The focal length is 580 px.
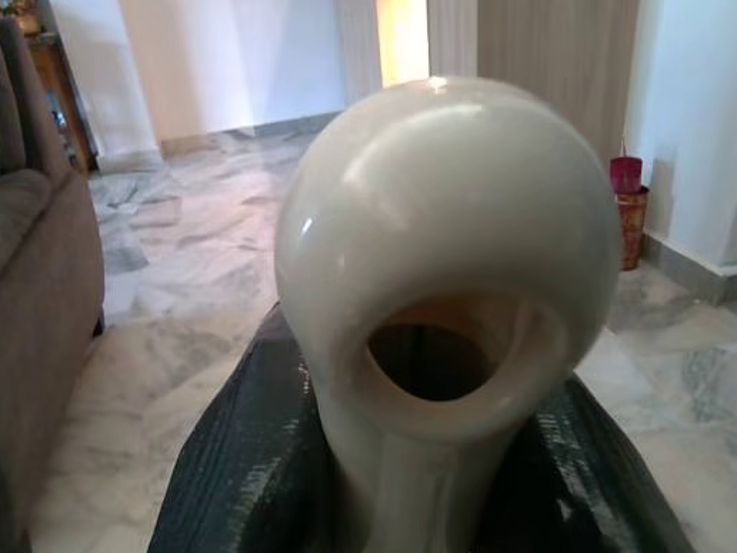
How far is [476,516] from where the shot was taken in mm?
72

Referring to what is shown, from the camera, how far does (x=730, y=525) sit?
961mm

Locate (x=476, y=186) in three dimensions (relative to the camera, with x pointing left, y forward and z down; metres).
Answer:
(-0.011, 0.062, -0.010)

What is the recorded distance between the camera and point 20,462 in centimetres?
92.5

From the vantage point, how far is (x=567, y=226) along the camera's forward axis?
0.216 feet

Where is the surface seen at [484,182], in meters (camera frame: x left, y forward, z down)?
(-0.012, 0.062, -0.010)

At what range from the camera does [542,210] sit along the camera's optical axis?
0.210 feet

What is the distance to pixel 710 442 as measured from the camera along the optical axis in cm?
111.5

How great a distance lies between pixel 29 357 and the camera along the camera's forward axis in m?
0.996

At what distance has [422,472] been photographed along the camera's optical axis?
61 mm

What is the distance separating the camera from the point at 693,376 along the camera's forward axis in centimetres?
128.3
